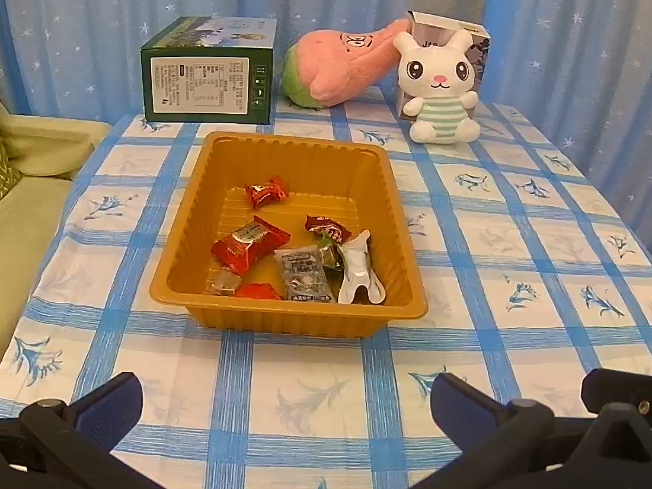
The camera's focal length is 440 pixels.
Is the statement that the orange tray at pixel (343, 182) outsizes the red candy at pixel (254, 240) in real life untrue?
no
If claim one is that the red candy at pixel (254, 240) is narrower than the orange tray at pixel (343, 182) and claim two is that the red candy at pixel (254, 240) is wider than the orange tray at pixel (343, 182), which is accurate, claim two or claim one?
claim one
